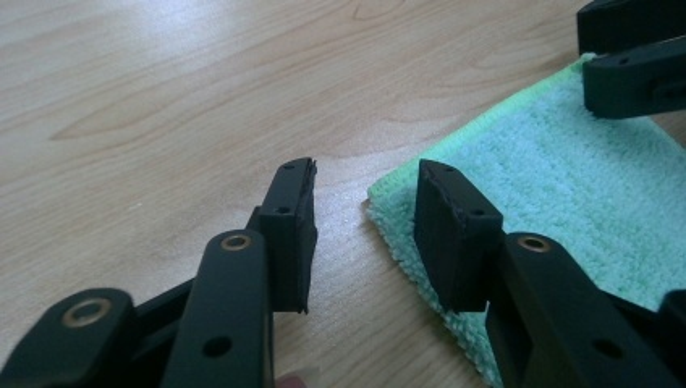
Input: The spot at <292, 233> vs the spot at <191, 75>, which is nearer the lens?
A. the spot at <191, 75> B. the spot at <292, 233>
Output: B
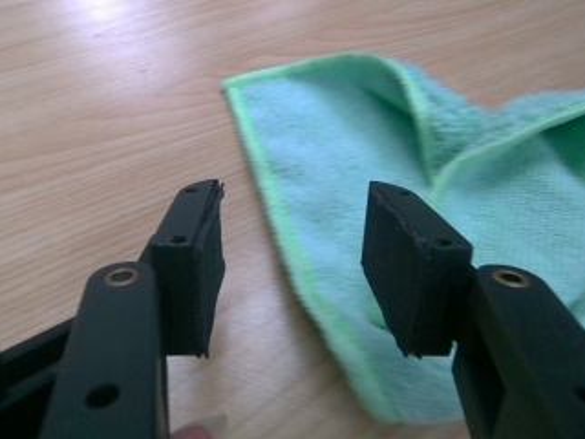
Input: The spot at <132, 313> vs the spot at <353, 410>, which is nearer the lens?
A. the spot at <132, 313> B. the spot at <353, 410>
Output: A
